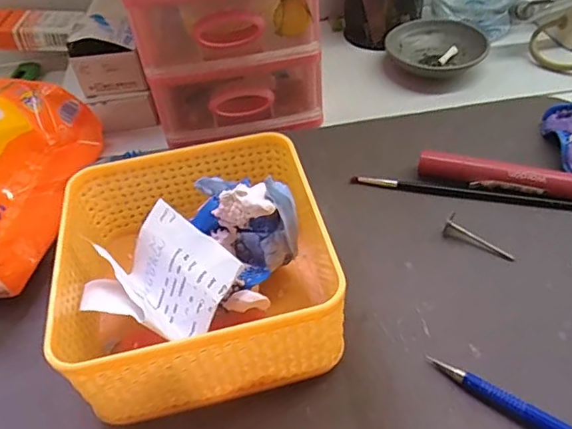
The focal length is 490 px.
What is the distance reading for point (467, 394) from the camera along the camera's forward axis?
0.239 meters

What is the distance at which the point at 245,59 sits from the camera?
0.357m

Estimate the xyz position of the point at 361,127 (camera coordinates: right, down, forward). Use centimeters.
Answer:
(6.4, -7.3, 40.7)

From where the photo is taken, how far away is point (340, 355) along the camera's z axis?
0.823 ft

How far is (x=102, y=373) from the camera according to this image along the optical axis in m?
0.205

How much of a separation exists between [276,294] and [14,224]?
168 millimetres

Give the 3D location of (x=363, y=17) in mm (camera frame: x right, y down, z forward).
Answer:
(76, -193, 477)

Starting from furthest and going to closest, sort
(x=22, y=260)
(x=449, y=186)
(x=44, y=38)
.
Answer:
1. (x=44, y=38)
2. (x=449, y=186)
3. (x=22, y=260)

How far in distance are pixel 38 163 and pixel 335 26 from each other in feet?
1.078

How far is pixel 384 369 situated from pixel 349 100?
0.936 ft

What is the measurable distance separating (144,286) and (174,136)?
15.8 cm

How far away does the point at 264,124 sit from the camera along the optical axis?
397mm

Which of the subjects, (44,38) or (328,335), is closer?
(328,335)

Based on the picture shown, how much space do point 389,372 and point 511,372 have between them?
2.39 inches

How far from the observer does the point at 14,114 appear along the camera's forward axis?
335mm

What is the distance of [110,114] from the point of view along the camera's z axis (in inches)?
16.10

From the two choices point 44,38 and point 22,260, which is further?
point 44,38

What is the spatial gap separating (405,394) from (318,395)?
1.70 inches

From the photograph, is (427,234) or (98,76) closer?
(427,234)

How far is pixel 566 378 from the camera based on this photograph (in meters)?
0.241

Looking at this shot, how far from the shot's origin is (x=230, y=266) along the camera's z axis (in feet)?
0.803

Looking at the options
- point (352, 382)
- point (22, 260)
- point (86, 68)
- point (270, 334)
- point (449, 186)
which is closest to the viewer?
point (270, 334)

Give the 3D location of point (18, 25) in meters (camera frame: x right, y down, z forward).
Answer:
(-0.246, -0.174, 0.454)
